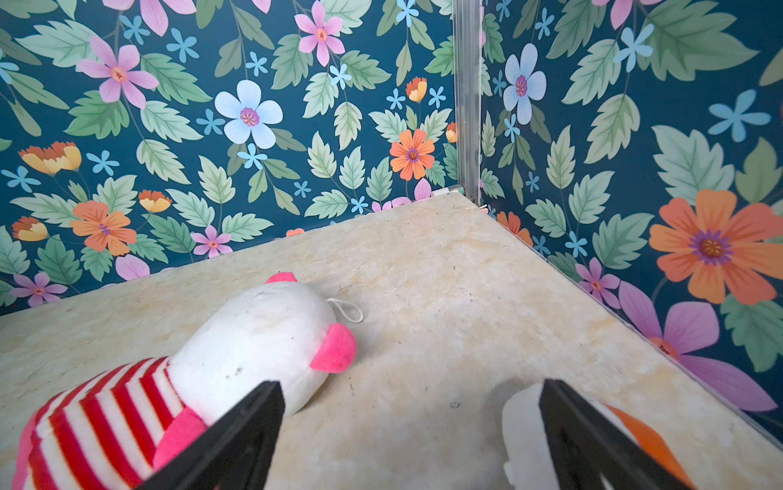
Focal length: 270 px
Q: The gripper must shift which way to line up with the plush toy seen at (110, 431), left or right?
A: left
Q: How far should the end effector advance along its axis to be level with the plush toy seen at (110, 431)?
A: 3.1 centimetres
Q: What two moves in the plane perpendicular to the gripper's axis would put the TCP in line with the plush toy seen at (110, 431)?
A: 16.8 centimetres to the left, 7.4 centimetres down
